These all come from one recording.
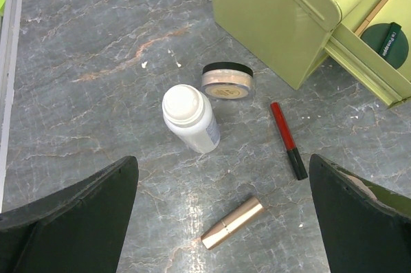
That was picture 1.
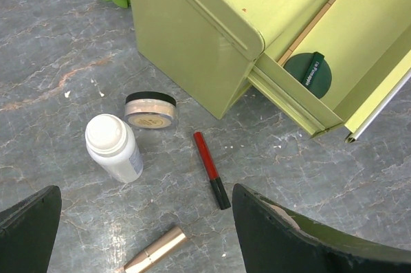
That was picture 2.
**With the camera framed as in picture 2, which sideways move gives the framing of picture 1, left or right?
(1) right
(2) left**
2

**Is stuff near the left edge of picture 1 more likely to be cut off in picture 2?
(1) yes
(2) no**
1

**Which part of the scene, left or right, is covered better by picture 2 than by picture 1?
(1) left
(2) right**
2

